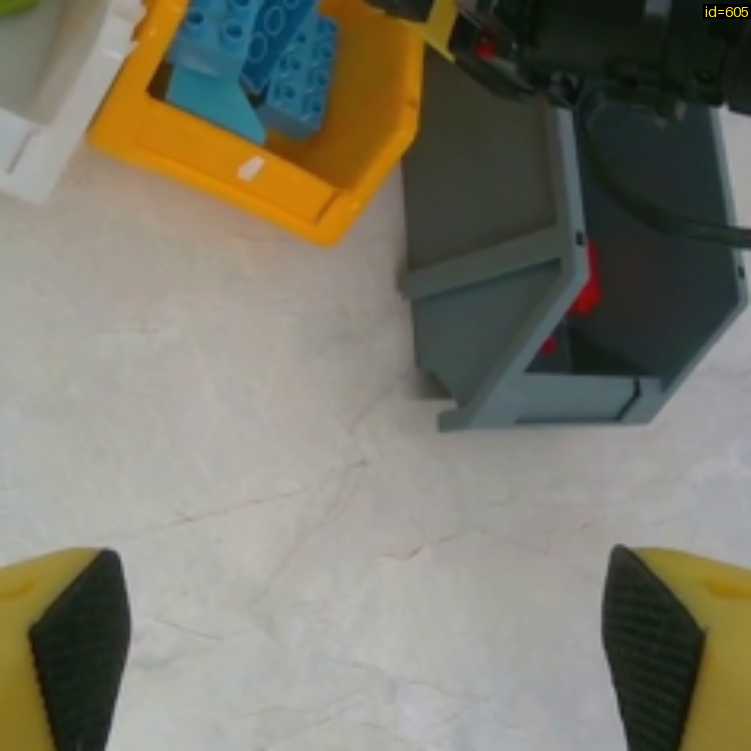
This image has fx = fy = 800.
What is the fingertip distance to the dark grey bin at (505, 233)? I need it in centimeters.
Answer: 29.8 centimeters.
